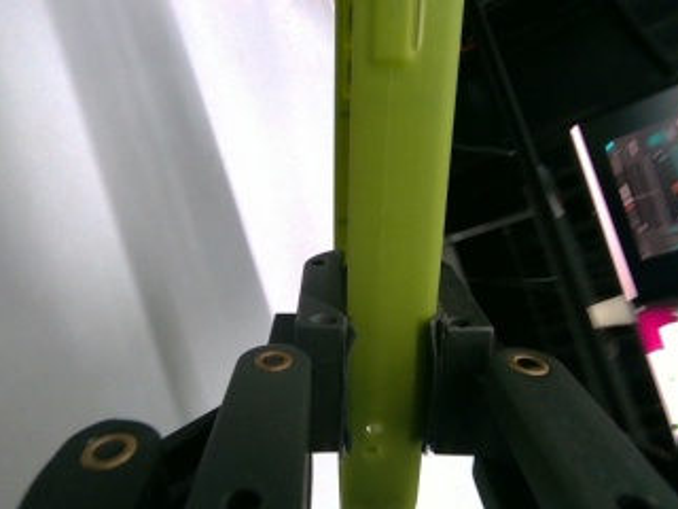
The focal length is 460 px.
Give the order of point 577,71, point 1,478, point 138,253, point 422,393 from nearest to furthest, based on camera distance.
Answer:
point 422,393 < point 1,478 < point 138,253 < point 577,71

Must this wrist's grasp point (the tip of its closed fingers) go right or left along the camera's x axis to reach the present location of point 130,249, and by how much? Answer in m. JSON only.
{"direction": "left", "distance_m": 0.076}

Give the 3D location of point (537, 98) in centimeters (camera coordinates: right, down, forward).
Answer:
(60.1, -47.3, 140.6)

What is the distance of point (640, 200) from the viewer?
4.563 feet

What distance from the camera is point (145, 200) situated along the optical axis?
0.541ft

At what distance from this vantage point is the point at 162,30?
20.0 centimetres

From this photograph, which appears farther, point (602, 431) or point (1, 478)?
point (1, 478)

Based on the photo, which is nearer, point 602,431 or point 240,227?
point 602,431

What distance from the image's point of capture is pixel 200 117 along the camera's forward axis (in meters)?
0.21

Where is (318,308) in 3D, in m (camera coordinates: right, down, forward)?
(-0.004, 0.009, 0.080)

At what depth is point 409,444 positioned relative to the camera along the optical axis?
8.3 centimetres

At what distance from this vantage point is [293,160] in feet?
0.89

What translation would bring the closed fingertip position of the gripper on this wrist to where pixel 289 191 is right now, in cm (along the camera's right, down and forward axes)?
(-3.4, -4.1, 14.2)

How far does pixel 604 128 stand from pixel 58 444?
5.206ft

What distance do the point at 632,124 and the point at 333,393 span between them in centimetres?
157.9

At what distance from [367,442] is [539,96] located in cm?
154.1

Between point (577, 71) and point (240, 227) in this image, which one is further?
point (577, 71)

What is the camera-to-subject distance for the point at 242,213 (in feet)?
0.70

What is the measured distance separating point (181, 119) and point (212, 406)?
11.8cm

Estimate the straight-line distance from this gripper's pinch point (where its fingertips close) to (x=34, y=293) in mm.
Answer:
89

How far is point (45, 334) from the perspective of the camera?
122 mm

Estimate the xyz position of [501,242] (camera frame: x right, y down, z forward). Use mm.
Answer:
(573, -41, 1645)

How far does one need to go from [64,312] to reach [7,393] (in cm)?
2.5

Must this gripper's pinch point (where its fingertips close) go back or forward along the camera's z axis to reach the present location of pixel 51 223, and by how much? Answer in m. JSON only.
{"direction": "forward", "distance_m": 0.019}

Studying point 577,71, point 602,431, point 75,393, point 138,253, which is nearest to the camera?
point 602,431

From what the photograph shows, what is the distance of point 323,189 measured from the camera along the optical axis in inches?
11.48

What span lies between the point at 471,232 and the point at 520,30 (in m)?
0.66
